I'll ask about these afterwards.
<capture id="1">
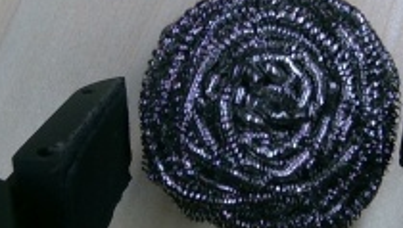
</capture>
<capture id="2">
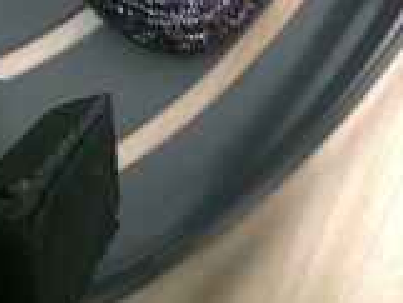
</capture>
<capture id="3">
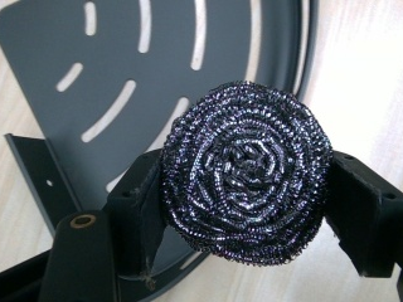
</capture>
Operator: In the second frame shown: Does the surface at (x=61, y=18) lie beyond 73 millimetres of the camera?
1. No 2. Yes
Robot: 2. Yes
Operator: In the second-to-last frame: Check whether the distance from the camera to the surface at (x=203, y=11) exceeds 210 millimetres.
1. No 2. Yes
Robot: 1. No
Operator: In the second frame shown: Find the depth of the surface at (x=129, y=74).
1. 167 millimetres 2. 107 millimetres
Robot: 1. 167 millimetres
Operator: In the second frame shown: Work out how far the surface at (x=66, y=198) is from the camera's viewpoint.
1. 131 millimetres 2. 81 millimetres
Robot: 2. 81 millimetres
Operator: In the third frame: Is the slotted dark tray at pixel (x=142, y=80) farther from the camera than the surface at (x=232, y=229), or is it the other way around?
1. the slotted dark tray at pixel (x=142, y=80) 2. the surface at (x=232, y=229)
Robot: 1. the slotted dark tray at pixel (x=142, y=80)
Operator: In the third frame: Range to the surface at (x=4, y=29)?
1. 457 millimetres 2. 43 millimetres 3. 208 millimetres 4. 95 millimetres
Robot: 3. 208 millimetres
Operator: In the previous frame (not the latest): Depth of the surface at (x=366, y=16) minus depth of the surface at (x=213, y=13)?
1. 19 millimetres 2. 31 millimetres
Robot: 2. 31 millimetres
